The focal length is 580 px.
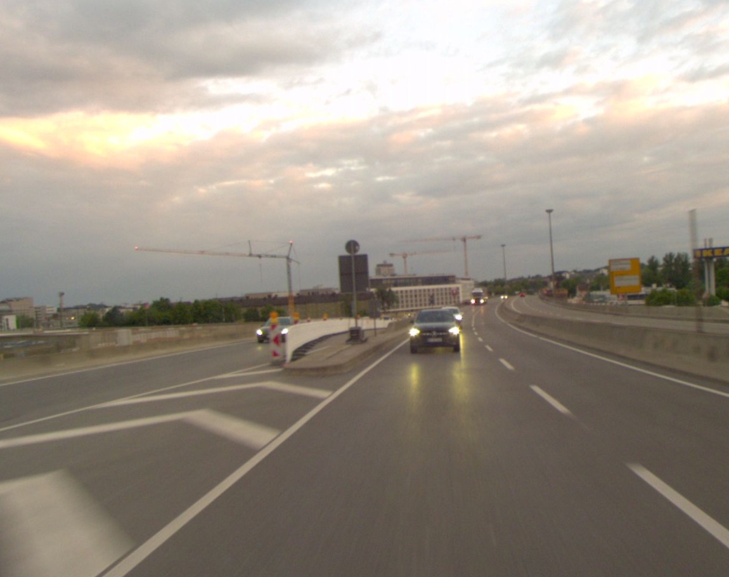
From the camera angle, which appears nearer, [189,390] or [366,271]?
[189,390]

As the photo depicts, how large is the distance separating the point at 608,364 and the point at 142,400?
495 inches

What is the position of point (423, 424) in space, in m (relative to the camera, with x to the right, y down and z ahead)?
(0.99, 2.14, 8.98)

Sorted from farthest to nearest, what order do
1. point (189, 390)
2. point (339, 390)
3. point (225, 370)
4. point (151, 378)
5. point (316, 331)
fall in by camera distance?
point (316, 331)
point (225, 370)
point (151, 378)
point (189, 390)
point (339, 390)

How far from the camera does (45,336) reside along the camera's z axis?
2383 centimetres

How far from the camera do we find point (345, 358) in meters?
17.1

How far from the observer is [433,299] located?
7019cm

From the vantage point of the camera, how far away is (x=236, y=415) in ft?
33.3

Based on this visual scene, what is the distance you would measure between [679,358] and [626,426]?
21.9ft

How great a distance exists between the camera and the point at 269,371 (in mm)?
17597

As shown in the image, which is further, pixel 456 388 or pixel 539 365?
pixel 539 365

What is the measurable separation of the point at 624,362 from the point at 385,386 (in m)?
7.67

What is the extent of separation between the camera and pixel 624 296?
5519 cm

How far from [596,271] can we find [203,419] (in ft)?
175

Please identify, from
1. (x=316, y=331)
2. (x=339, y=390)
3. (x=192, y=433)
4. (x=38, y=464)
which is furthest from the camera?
(x=316, y=331)

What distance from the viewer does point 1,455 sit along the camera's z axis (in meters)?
8.05

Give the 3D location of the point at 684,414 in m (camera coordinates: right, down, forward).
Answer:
(5.10, 1.99, 8.50)

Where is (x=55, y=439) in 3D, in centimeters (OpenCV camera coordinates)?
(-441, 221, 893)

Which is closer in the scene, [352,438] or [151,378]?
[352,438]

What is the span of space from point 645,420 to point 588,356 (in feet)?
37.9

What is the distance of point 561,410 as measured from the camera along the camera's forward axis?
9501 mm

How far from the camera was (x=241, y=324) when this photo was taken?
46425mm

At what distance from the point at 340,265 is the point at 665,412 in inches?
665
